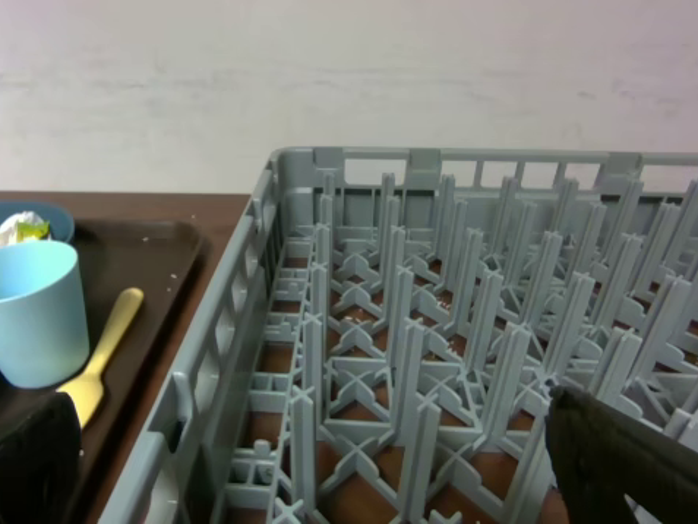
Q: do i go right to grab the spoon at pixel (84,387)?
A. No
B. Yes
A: A
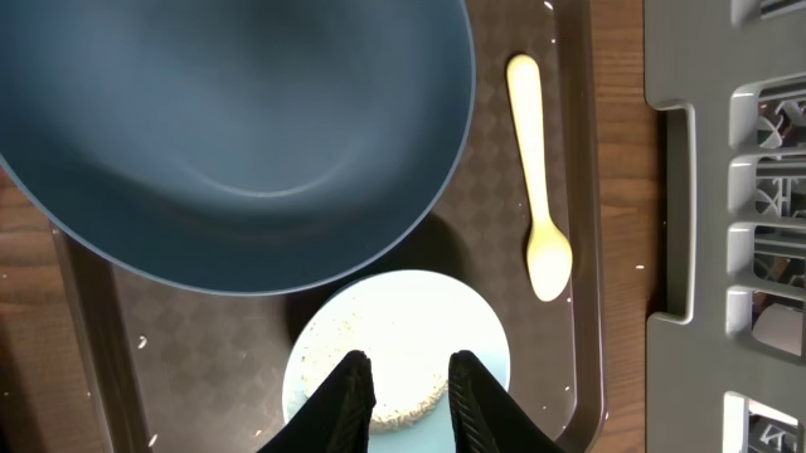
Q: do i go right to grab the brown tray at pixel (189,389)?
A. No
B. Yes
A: A
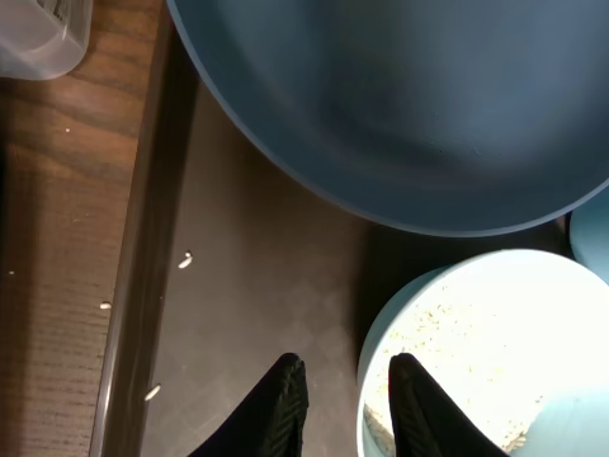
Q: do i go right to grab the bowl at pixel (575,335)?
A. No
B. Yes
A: B
